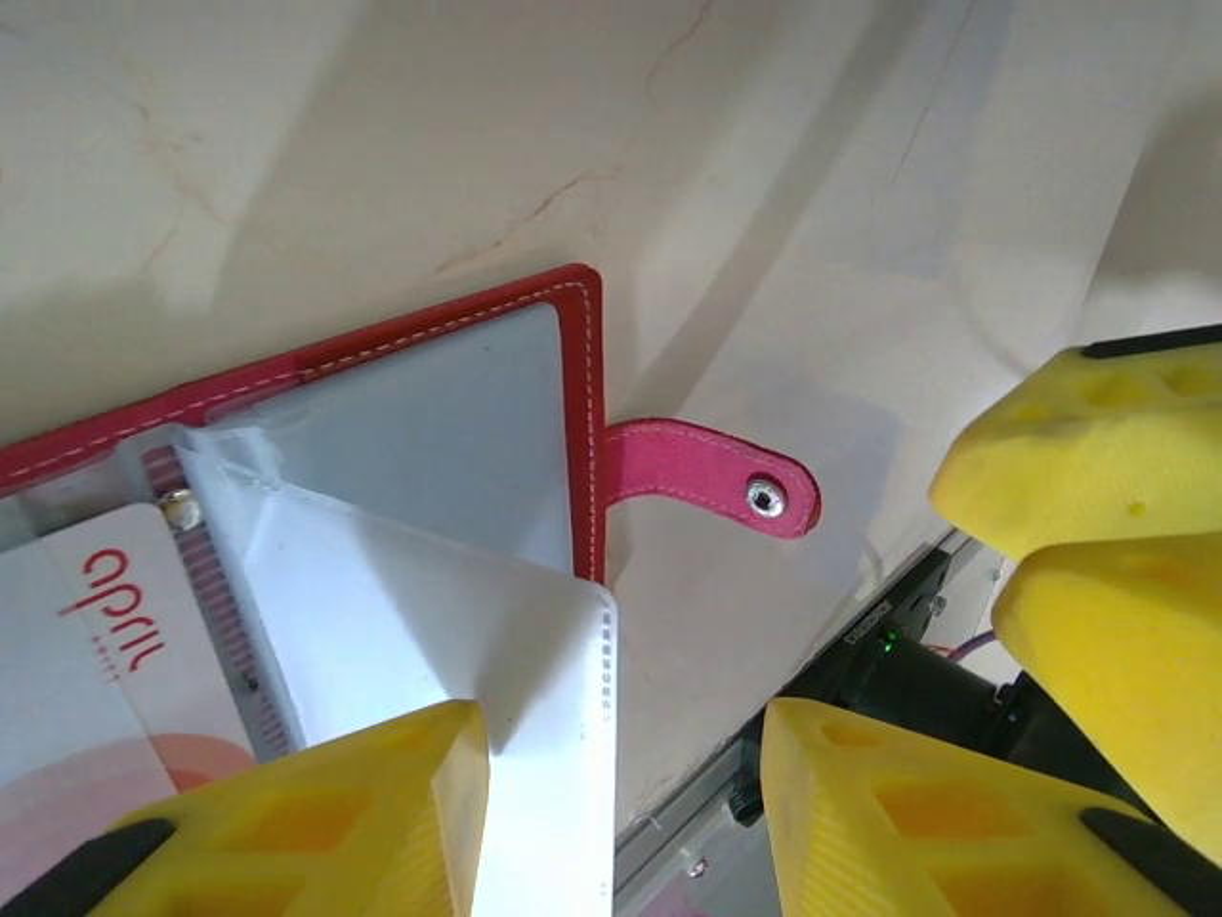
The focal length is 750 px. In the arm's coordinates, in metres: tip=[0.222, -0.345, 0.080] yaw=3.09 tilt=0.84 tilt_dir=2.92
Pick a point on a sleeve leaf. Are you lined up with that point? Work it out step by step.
Sleeve leaf: at (526, 660)
Going straight down, the gripper lands at: (622, 735)
Offset right in the image ≈ -0.006 m
Offset up in the image ≈ 0.012 m
Image right, in the arm's axes = (cos(yaw), sin(yaw)) = (cos(3.09), sin(3.09)) = (-0.999, 0.052)
Image up, in the arm's axes = (-sin(yaw), cos(yaw)) = (-0.052, -0.999)
Move = offset right × image right + offset up × image up = -0.006 × (-0.999, 0.052) + 0.012 × (-0.052, -0.999) = (0.005, -0.012) m
Target = tip + move = (0.222, -0.345) + (0.005, -0.012) = (0.227, -0.357) m
Length of the move = √(0.005² + (-0.012)²) = 0.013 m
Lined up (within 0.02 m)? 0.013 < 0.02, so yes
